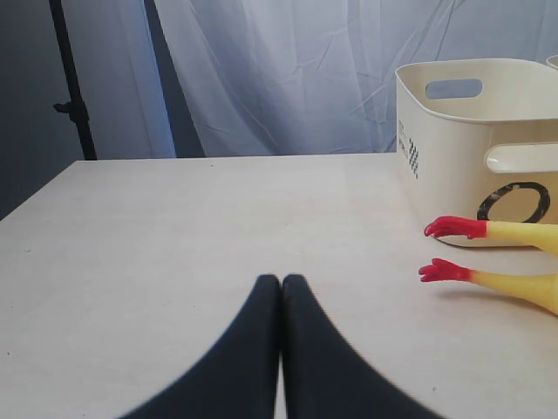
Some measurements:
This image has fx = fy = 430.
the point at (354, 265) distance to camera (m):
0.441
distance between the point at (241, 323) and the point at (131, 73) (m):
1.065
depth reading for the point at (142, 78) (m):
1.046
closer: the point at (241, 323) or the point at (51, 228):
point at (241, 323)
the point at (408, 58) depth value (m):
0.748
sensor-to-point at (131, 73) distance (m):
1.047
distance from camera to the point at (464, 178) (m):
0.417
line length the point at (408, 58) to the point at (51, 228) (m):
0.617
